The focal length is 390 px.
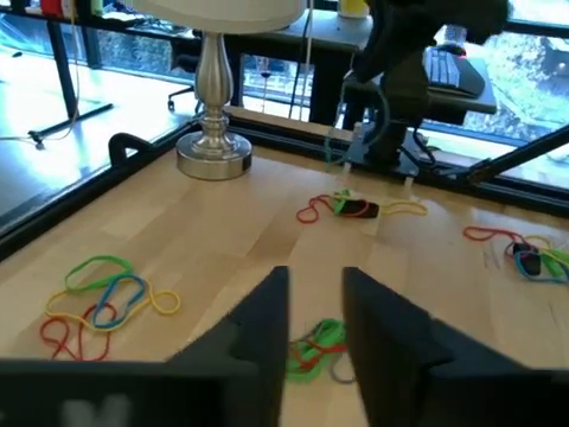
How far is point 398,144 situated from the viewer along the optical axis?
0.663 meters

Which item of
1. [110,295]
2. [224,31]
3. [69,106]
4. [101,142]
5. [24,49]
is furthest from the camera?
[24,49]

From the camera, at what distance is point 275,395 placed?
0.071 meters

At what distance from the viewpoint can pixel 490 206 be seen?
0.628 meters

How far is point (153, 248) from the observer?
0.462m

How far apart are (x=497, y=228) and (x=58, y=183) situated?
91.15 inches

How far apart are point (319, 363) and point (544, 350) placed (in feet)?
0.773

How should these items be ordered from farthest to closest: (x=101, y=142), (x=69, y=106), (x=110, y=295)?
1. (x=69, y=106)
2. (x=101, y=142)
3. (x=110, y=295)

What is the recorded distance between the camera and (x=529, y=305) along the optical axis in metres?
0.447

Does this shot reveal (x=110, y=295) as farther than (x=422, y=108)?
No

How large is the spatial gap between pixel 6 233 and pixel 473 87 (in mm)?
972

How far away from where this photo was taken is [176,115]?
321.9 cm

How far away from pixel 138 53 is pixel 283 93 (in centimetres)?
154.6

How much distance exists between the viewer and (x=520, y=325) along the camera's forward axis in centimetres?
41.9

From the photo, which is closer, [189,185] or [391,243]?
[391,243]

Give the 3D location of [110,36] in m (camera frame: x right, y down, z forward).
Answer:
(-1.666, -1.698, 3.605)

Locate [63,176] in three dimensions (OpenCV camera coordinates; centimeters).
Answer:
(-134.7, -22.7, 227.5)

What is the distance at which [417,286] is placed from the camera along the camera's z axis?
1.489 ft

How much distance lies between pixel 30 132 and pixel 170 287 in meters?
2.867

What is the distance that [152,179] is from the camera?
597 millimetres

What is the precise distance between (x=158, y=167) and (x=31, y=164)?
2.215m

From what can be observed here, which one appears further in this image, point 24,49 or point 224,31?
point 24,49

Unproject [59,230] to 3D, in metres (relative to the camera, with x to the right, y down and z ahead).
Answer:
(-0.284, 0.022, 0.471)
